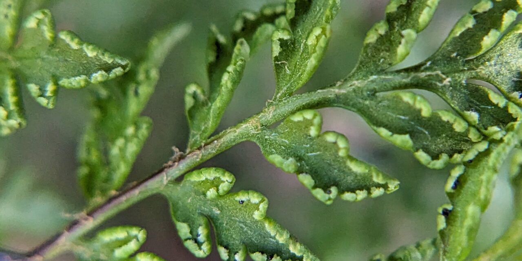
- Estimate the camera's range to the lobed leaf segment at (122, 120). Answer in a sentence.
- The lobed leaf segment at (122, 120) sits about 1.8 in away.
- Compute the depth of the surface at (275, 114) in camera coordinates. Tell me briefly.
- Roughly 1.6 in.
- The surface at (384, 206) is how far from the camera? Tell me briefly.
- Looks like 2.1 in.
